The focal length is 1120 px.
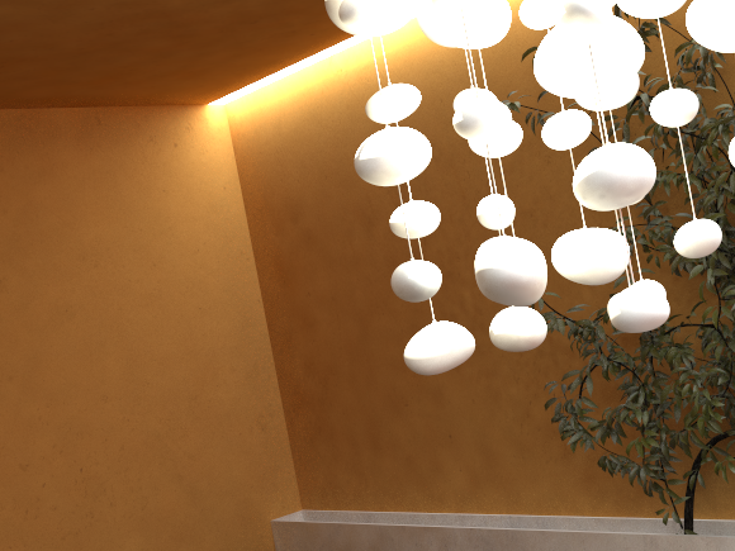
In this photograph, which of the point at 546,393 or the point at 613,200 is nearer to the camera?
the point at 613,200

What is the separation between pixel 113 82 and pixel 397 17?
4.50m

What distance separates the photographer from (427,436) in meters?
6.11

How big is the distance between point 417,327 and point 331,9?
14.2 feet

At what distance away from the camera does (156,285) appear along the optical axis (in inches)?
262

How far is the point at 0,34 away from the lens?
484 cm

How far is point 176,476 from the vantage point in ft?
21.5

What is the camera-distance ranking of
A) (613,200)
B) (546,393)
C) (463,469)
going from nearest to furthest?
(613,200) < (546,393) < (463,469)

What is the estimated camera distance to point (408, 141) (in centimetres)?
159

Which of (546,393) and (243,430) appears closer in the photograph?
(546,393)

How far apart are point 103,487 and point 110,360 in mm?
705

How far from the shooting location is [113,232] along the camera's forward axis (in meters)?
6.52

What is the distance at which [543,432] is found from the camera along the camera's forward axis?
5.48 metres

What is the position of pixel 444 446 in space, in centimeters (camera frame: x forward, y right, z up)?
(602, 41, -92)

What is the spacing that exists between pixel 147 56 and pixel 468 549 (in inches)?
115

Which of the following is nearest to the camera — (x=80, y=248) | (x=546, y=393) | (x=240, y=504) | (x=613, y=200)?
(x=613, y=200)

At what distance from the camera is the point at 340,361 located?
6604 mm

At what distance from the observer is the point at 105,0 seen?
463 cm

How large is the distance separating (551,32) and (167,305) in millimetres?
5293

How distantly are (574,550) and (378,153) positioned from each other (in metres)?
3.89

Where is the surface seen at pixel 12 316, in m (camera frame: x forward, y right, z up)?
(6.07, -1.88, -0.22)

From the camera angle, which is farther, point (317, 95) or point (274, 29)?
point (317, 95)

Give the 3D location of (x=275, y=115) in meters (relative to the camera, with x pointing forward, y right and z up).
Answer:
(6.77, -0.54, 0.95)
